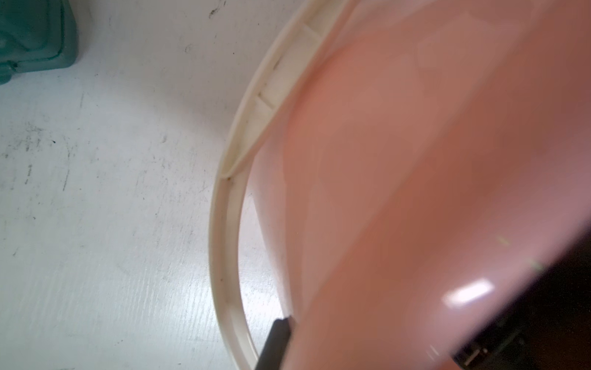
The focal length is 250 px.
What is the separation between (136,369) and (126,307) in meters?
0.055

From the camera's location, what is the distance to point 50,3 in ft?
0.516

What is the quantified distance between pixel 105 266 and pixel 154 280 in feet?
0.125

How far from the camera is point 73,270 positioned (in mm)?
203

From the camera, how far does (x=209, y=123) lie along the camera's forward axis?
222 mm

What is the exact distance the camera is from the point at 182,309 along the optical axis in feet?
0.750

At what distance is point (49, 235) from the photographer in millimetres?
196

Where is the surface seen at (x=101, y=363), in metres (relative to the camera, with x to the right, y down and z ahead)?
(-0.165, 0.143, 0.213)

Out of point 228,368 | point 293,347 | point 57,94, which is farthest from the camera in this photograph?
point 228,368

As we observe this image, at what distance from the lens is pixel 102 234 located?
206 millimetres

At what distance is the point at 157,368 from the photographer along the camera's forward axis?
22.7 cm

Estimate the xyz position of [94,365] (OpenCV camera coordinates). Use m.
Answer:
(-0.170, 0.144, 0.212)

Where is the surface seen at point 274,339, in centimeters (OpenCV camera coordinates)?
(-0.7, 4.8, 8.1)

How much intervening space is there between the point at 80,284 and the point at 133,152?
109mm

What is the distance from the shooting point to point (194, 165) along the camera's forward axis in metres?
0.221

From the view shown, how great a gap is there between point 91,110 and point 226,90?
102 millimetres

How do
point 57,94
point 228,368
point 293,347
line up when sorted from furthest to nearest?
point 228,368 > point 57,94 > point 293,347

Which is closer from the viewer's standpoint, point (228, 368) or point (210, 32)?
point (210, 32)

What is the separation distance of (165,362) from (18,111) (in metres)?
0.220

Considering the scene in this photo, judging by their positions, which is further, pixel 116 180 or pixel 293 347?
pixel 116 180

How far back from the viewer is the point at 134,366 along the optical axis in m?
0.221

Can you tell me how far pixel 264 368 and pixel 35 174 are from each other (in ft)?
0.745
